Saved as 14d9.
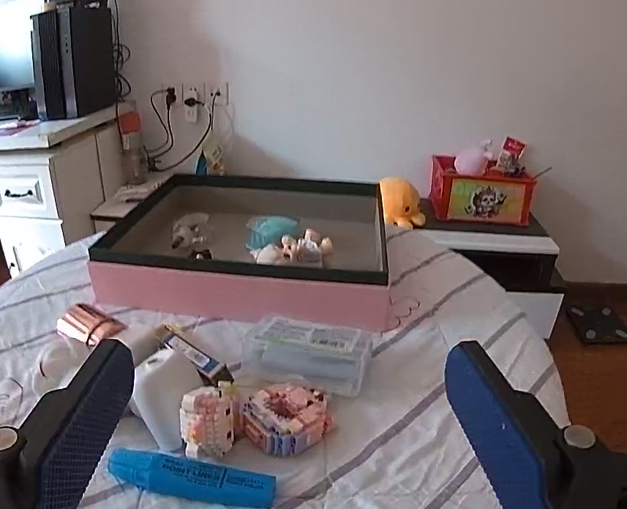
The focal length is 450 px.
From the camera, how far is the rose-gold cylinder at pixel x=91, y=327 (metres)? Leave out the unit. 0.31
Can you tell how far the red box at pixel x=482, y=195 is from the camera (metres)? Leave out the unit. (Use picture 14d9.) 1.37
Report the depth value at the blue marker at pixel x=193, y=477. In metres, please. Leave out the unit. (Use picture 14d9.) 0.23
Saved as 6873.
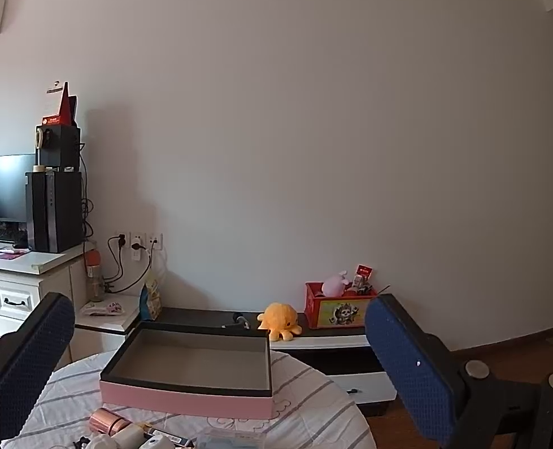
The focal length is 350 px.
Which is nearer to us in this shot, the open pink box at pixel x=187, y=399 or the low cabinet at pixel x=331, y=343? open pink box
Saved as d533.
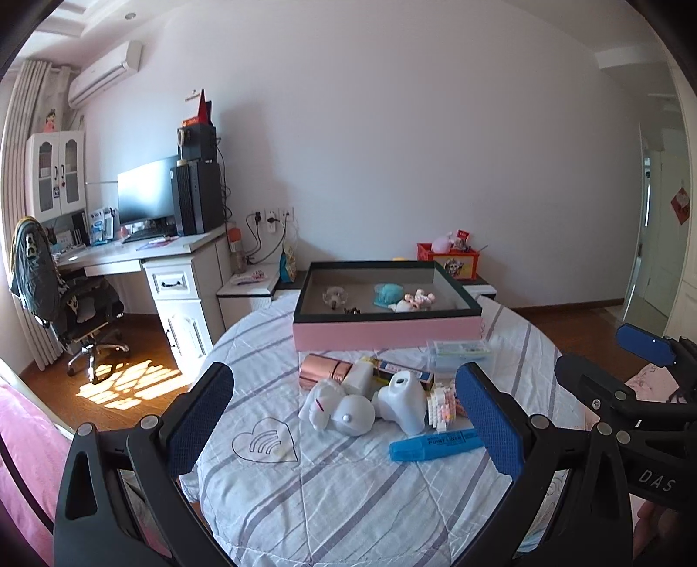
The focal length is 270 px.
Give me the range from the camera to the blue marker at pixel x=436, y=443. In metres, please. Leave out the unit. 0.21
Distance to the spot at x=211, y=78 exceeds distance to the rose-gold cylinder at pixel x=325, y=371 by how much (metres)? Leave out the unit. 0.87
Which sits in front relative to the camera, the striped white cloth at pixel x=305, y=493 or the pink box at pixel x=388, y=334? striped white cloth
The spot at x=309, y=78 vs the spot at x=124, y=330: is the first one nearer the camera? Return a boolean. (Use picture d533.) True
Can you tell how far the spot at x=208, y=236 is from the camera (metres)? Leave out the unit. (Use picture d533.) 1.18
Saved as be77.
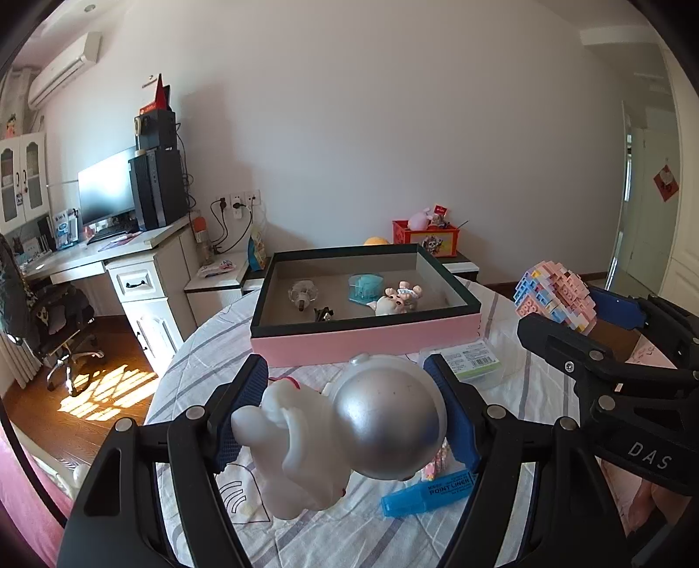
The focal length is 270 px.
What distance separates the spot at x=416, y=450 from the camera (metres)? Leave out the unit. 0.07
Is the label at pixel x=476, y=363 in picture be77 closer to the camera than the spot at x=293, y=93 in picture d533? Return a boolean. True
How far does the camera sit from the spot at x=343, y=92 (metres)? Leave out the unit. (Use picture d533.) 1.24
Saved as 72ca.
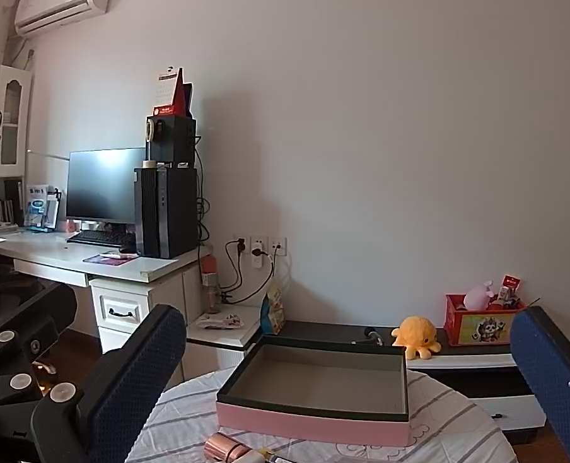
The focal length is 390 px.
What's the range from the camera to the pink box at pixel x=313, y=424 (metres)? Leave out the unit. 0.51
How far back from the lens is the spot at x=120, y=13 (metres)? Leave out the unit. 1.89
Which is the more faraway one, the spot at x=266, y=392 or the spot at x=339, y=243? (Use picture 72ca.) spot at x=339, y=243
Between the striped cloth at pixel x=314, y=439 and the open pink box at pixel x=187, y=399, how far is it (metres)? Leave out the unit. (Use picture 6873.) 0.21
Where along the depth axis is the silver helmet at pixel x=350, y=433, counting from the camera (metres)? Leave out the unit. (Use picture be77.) 0.07
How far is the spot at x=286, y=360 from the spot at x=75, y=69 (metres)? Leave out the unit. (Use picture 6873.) 1.79
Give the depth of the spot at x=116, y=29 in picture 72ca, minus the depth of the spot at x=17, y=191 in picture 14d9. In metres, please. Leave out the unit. 0.77
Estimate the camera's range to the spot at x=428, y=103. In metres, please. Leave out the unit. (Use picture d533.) 1.26
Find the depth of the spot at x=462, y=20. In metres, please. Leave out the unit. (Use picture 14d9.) 1.32
